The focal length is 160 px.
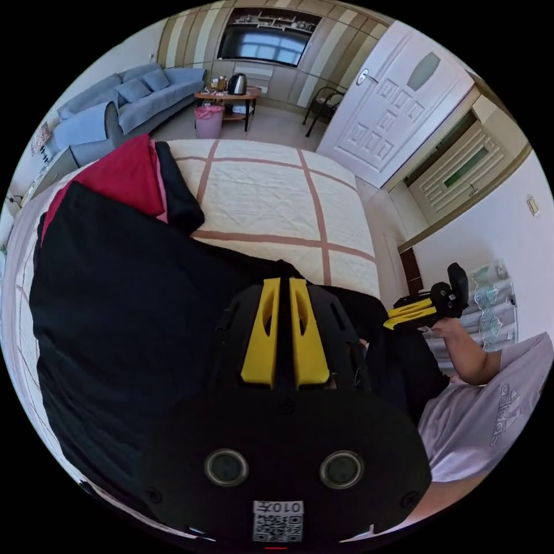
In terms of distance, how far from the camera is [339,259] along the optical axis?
276mm

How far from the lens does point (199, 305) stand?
0.180 meters

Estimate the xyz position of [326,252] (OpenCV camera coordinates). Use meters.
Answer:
(0.082, -0.053, 0.271)

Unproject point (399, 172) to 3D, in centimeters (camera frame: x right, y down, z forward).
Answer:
(144.5, -131.9, 133.0)

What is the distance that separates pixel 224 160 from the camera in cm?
28.2

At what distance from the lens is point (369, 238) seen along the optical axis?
31.1 centimetres

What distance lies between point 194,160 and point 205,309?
1.091ft

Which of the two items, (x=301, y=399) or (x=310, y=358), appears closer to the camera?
(x=301, y=399)

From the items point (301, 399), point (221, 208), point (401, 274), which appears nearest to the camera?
point (301, 399)

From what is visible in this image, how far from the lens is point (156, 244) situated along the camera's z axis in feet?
0.562

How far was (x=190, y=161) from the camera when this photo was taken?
0.263 metres

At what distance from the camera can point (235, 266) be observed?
0.200 meters

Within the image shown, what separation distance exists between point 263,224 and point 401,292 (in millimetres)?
1604

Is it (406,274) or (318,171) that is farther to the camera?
(406,274)

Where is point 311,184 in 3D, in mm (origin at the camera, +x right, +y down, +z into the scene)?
(70, -215, 311)

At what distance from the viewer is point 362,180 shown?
5.274 ft

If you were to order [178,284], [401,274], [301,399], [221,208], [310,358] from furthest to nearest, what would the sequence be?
[401,274], [221,208], [178,284], [310,358], [301,399]

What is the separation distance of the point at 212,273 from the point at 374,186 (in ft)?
7.653

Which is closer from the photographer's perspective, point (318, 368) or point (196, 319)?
point (318, 368)

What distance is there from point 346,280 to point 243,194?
24.0 centimetres

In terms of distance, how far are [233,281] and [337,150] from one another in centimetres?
193.7

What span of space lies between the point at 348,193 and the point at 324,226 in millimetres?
159

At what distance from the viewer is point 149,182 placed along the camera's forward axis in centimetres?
18.4
